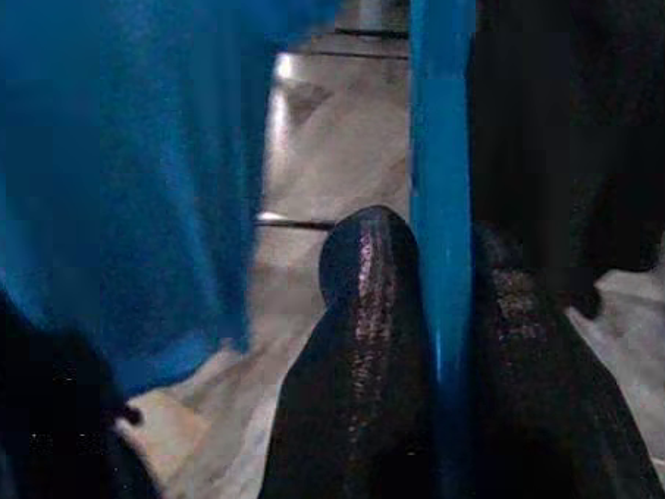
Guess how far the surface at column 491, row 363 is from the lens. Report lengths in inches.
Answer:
I'd estimate 2.4 in.
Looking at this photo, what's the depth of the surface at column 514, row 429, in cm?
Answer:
I'd say 5.6 cm.
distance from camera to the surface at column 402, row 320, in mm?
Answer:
The camera is 65 mm from the surface at column 402, row 320.
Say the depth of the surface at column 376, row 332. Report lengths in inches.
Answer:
Estimated at 2.5 in.
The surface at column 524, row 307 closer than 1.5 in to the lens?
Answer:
No.
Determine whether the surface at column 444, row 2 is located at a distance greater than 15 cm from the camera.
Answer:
No.
